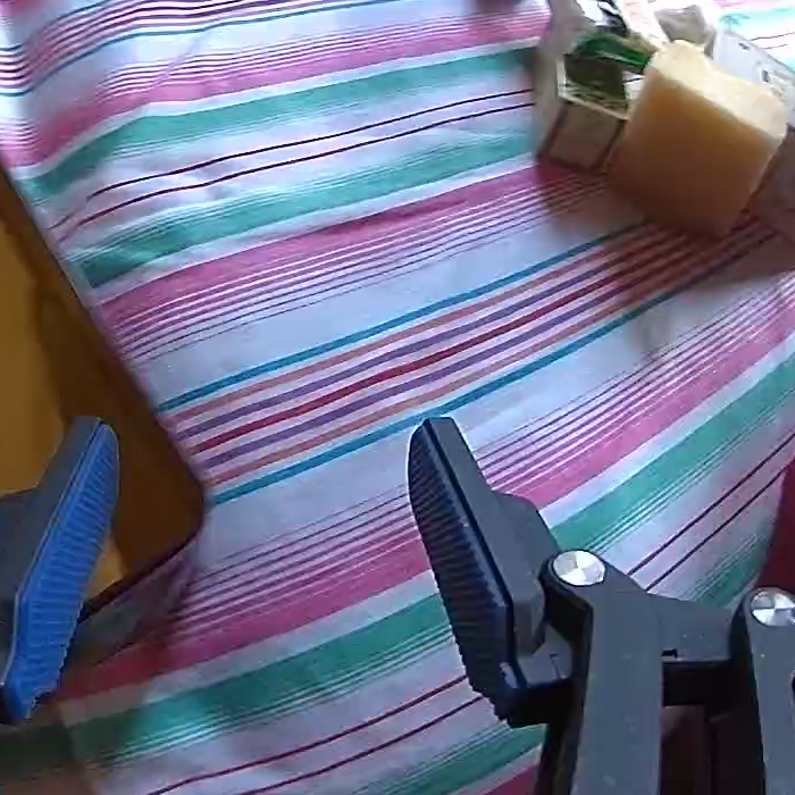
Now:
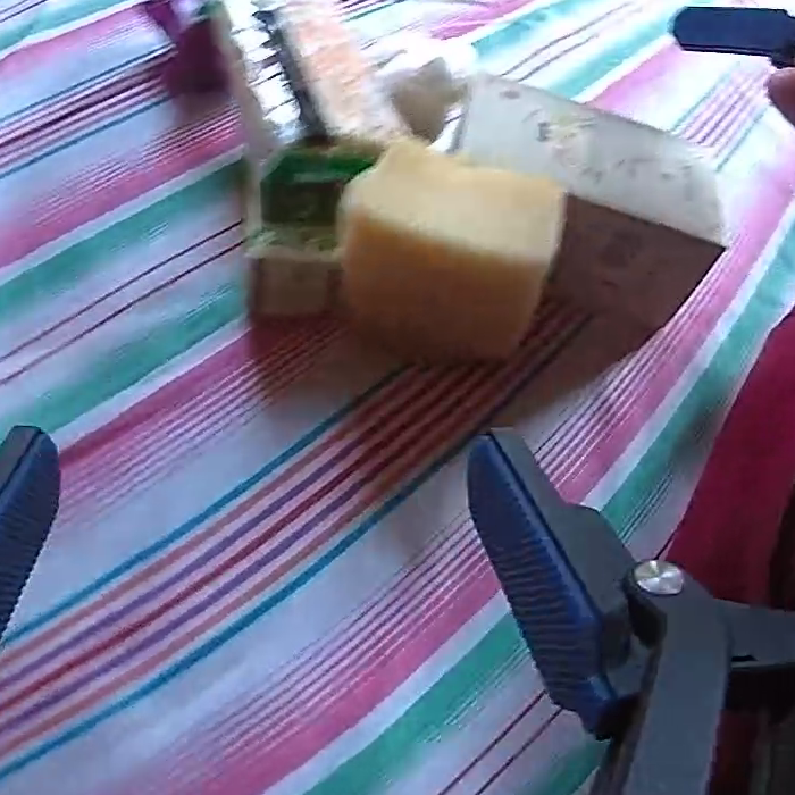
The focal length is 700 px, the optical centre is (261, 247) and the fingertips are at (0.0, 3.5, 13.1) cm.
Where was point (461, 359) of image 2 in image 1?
[690, 226]
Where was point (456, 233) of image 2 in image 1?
[723, 106]
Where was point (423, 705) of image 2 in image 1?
[647, 473]
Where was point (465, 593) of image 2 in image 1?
[684, 392]
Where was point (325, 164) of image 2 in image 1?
[619, 49]
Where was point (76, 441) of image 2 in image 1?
[398, 206]
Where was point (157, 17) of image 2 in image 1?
out of view
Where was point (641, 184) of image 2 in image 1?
out of view
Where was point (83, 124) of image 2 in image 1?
out of view
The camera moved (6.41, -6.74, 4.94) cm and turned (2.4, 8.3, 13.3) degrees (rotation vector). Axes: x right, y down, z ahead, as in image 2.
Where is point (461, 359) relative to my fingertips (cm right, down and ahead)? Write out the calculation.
Match in image 1: (690, 226)
Lens distortion: too large to triangulate
Depth by eye ≈ 21.2 cm
Right of the camera ≈ 6.3 cm
Down from the camera ≈ 3.5 cm
From the fingertips = (right, down, depth) - fingertips = (6.3, 3.5, 21.2) - (0.0, 3.5, 13.1) = (6.3, 0.0, 8.1) cm
Between the fingers? no
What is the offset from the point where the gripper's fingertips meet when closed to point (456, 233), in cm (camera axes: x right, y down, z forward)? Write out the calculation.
Match in image 1: (723, 106)
Lens distortion: too large to triangulate
Depth by eye ≈ 16.9 cm
Right of the camera = (x - centre x) · depth / focal length = (456 - 261) · 16.9 / 700 = 4.7 cm
Down from the camera = (y - centre y) · depth / focal length = (233 - 247) · 16.9 / 700 = -0.3 cm
From the fingertips = (right, down, depth) - fingertips = (4.7, -0.3, 16.9) - (0.0, 3.5, 13.1) = (4.7, -3.8, 3.8) cm
Between the fingers? no
